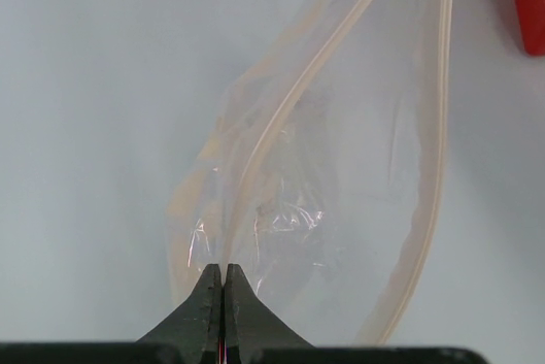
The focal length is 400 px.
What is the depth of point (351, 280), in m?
0.32
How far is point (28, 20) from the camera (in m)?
0.43
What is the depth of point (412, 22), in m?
0.35
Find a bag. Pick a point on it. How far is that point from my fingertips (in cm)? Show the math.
Where the fingertips would meet: at (222, 269), depth ≈ 14.9 cm
Bag: at (312, 186), depth ≈ 34.1 cm
Forward = object depth - fingertip depth = 34.1 - 14.9 = 19.2 cm
Right of the fingertips ≈ 7.4 cm
Down from the fingertips ≈ -4.8 cm
Total distance = √(forward² + right² + down²) = √(19.2² + 7.4² + (-4.8)²) = 21.1 cm
